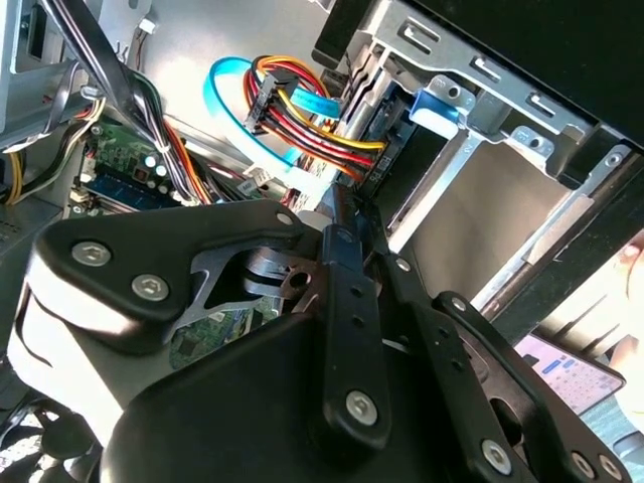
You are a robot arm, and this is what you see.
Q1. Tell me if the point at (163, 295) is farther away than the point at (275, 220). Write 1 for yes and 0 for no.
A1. 0

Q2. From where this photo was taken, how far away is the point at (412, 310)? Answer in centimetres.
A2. 9.8 cm

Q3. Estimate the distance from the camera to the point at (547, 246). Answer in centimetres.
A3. 15.0 cm

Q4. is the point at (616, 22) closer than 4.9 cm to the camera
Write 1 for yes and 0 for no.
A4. 0

